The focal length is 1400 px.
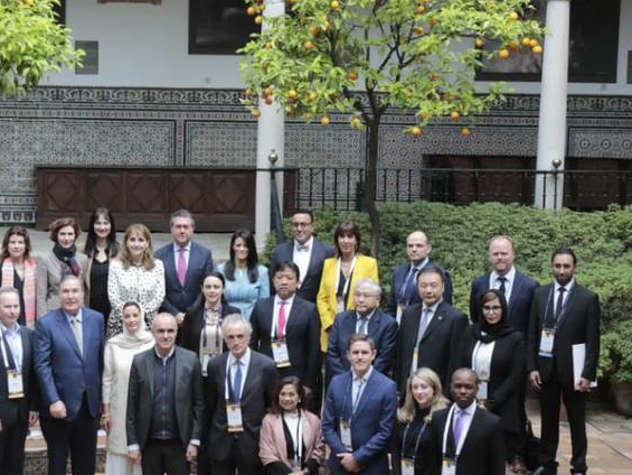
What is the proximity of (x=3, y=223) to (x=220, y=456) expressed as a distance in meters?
11.1

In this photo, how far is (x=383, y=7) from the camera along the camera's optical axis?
43.0 feet

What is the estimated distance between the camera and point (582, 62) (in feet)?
68.9

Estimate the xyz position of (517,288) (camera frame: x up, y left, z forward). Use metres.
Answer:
(-0.35, -1.37, 9.72)

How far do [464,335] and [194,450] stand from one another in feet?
6.20

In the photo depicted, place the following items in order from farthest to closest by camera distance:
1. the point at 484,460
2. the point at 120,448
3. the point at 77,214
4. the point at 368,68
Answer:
the point at 77,214, the point at 368,68, the point at 120,448, the point at 484,460

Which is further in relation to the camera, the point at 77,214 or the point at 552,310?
the point at 77,214

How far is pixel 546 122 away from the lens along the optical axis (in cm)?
1738

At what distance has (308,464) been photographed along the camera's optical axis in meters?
8.54

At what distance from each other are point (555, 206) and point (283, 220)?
3.18 metres

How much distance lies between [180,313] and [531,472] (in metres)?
2.70

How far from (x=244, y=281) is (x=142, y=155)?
991cm

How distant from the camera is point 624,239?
46.9ft

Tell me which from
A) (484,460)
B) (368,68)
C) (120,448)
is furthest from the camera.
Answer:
(368,68)

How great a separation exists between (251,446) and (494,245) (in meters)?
2.25

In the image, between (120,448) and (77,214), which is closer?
(120,448)

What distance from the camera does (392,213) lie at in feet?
48.2

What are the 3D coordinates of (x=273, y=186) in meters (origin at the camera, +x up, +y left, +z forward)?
(0.58, 0.49, 15.96)

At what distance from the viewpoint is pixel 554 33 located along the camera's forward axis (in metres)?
17.0

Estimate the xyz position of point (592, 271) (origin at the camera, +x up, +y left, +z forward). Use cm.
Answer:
(-31, -243, 1263)

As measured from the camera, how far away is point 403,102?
1319cm

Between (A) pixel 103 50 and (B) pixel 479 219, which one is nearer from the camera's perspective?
(B) pixel 479 219

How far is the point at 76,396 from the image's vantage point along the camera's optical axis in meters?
8.96
